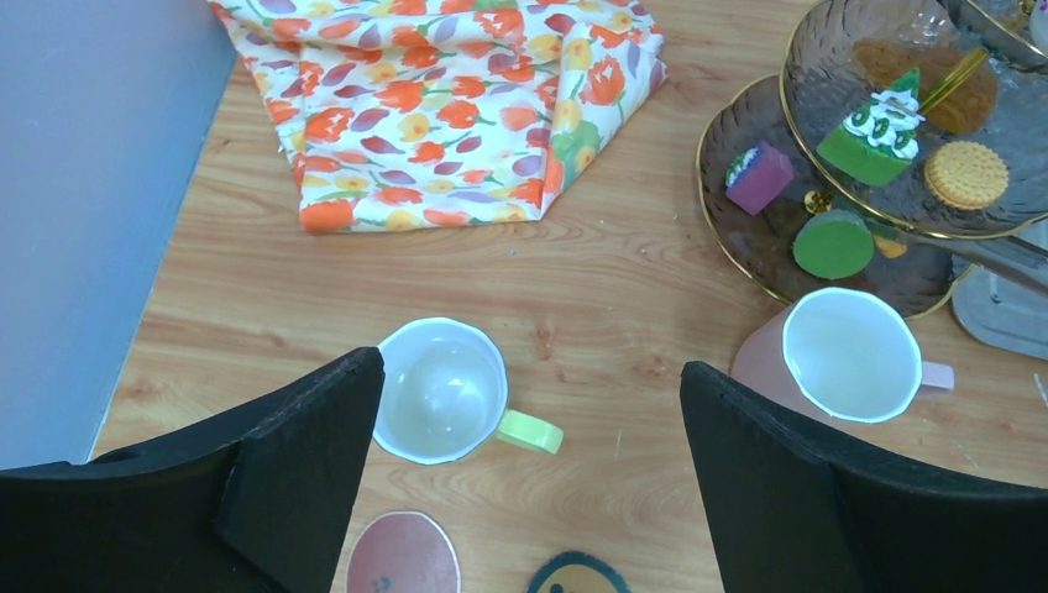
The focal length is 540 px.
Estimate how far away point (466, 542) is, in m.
0.378
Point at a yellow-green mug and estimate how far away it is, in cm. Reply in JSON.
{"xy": [445, 410], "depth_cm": 39.8}
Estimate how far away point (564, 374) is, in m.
0.418
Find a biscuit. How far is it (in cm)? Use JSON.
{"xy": [965, 169], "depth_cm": 34.0}
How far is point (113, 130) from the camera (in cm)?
41.1
